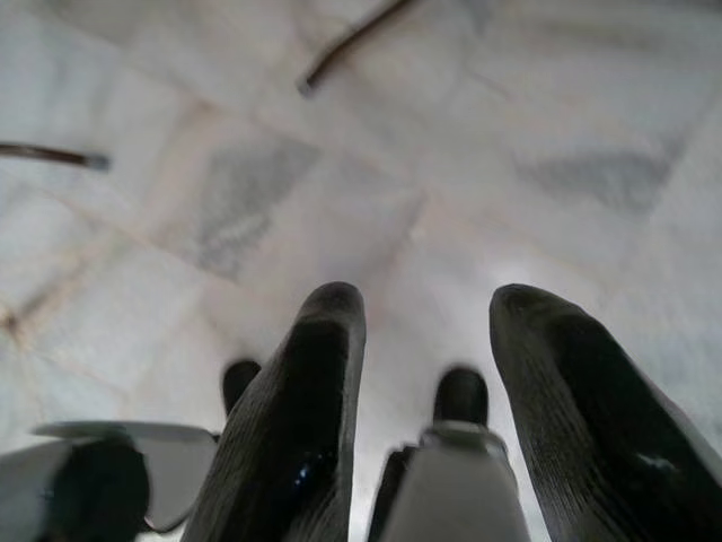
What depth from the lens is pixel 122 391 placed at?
708mm

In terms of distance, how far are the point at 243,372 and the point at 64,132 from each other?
0.57 meters

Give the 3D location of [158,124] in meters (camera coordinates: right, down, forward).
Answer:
(-0.359, -0.254, 0.802)

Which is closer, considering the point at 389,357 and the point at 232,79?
the point at 389,357

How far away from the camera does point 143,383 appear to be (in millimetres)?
704

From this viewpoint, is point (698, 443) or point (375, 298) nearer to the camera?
point (698, 443)

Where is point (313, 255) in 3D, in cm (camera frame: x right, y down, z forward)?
(-7.3, -1.9, 69.0)

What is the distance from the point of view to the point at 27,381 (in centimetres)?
73.7

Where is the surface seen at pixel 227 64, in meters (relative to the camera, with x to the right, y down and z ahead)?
(-0.237, -0.360, 0.802)

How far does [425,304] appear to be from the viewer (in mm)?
653

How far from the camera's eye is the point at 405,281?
66.3 centimetres

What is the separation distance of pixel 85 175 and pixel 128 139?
99mm

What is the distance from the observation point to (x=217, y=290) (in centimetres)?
70.6

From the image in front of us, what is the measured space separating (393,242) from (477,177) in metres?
0.15

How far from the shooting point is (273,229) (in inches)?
27.79

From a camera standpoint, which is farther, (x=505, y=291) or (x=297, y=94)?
(x=297, y=94)

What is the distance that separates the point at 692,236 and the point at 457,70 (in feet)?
1.33

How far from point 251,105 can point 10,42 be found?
0.53 m

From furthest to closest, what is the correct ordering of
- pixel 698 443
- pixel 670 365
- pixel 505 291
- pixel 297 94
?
pixel 297 94 → pixel 670 365 → pixel 505 291 → pixel 698 443

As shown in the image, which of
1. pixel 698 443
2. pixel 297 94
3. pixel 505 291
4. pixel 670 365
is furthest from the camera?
pixel 297 94

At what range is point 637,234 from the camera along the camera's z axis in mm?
621

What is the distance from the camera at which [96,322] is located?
73.1 centimetres

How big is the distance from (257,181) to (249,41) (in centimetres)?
27.9
